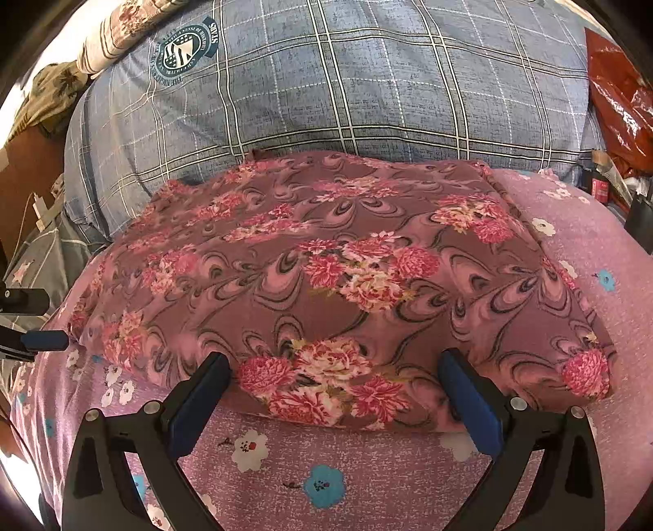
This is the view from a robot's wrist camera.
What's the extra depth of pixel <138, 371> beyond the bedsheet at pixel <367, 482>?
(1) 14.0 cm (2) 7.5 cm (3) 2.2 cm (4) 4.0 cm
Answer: 4
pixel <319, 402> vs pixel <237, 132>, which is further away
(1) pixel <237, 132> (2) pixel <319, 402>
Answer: 1
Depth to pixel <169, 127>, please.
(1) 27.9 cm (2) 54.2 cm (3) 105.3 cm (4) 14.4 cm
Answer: 1
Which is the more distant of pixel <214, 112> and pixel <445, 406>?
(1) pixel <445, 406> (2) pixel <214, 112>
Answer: 2
